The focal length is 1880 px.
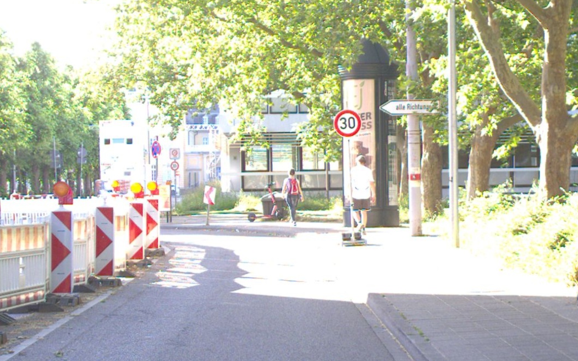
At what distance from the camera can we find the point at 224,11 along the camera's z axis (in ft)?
172

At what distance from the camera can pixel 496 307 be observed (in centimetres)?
2092

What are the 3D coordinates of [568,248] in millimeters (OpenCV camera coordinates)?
(3846, 922, 25919)

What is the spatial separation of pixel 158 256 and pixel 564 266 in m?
10.2

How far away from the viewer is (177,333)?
64.0 ft

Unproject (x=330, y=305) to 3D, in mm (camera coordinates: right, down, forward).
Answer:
(540, 1602, 24181)

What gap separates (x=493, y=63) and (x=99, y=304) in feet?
58.6

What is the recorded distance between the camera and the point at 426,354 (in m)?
16.7

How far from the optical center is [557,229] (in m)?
26.5

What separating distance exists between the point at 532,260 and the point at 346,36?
1656 centimetres

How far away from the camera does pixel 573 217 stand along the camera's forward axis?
27.7 m

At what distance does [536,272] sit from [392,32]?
26119 millimetres

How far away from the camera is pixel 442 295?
2386 cm

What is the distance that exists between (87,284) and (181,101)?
47906 millimetres

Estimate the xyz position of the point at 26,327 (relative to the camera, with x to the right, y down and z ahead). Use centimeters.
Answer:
(-275, 153, 1973)

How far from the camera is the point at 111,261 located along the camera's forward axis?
1082 inches

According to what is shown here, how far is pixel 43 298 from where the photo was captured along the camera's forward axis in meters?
21.3
